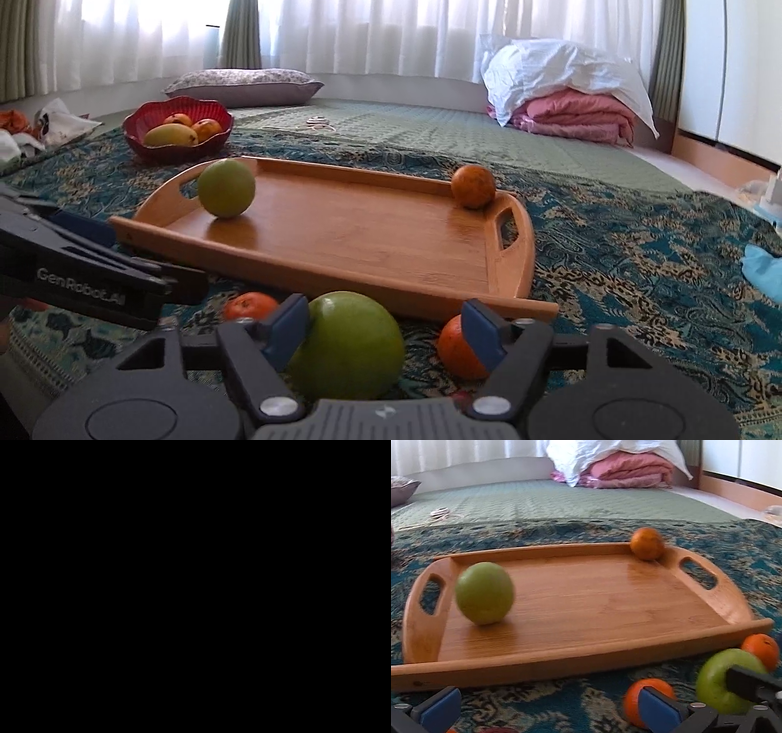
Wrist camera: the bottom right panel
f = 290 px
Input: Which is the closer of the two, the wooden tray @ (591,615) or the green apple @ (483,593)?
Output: I'd say the green apple.
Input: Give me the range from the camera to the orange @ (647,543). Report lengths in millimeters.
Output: 402 mm or so.
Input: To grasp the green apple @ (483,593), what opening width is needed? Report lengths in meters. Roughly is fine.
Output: Maybe 0.06 m.
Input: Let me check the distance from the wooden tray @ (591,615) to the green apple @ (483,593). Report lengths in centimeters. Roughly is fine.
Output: 11 cm
